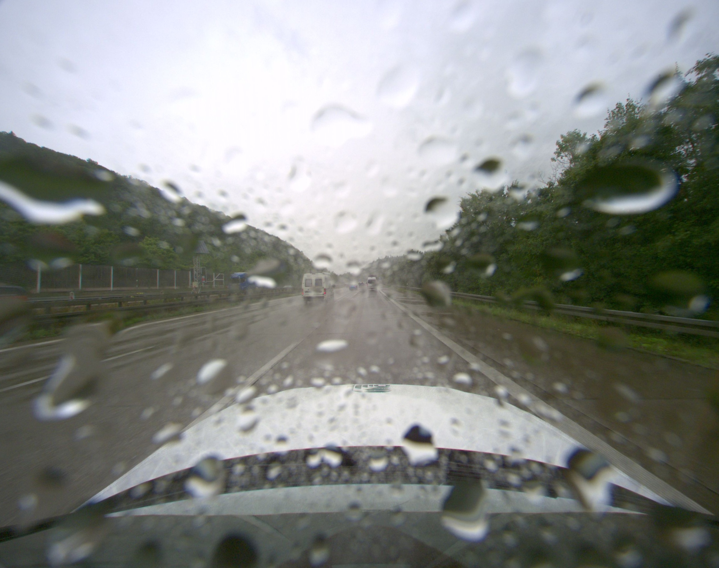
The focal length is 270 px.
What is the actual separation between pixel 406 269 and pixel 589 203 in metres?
56.5

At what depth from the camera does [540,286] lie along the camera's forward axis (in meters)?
15.1

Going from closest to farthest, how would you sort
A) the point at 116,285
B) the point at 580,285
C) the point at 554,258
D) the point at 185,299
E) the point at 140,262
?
the point at 580,285, the point at 554,258, the point at 185,299, the point at 116,285, the point at 140,262

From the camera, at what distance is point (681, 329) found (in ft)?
18.0

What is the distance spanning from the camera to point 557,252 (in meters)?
13.6

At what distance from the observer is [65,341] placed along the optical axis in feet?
26.8

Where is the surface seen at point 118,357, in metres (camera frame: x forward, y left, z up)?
(6.08, 5.55, -1.67)

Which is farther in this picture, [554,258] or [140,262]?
[140,262]

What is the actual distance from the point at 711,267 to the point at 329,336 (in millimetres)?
11297

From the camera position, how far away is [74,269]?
108 ft

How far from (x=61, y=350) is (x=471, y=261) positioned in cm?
2619

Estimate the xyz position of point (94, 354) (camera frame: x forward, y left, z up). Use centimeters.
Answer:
(644, 647, -171)

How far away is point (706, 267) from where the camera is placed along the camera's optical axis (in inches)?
312

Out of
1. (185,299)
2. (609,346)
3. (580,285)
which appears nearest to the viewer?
(609,346)

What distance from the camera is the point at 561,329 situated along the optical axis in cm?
795

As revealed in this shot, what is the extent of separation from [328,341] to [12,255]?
136ft

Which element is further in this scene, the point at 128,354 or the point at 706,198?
the point at 706,198

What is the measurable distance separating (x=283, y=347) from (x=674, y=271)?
40.6 feet

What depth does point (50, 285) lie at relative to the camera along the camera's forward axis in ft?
99.8

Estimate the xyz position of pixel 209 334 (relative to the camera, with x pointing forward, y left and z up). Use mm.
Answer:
(8765, 5042, -1666)

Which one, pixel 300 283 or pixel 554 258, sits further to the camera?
pixel 300 283

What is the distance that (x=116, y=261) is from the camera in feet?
125

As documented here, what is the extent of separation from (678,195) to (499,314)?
267 inches
